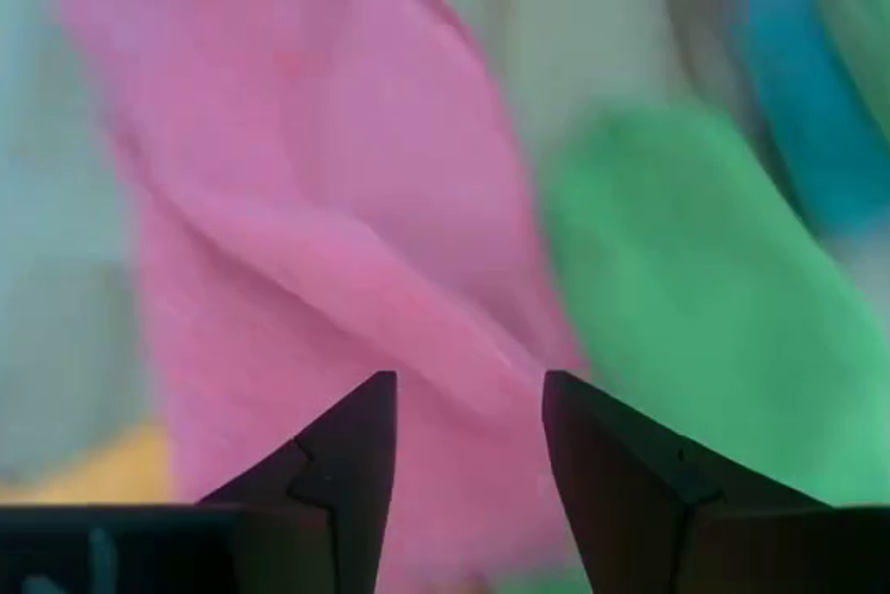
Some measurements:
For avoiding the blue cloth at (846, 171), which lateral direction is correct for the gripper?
Left
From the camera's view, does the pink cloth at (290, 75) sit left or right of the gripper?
Left
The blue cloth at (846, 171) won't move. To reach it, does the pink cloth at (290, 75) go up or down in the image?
Down
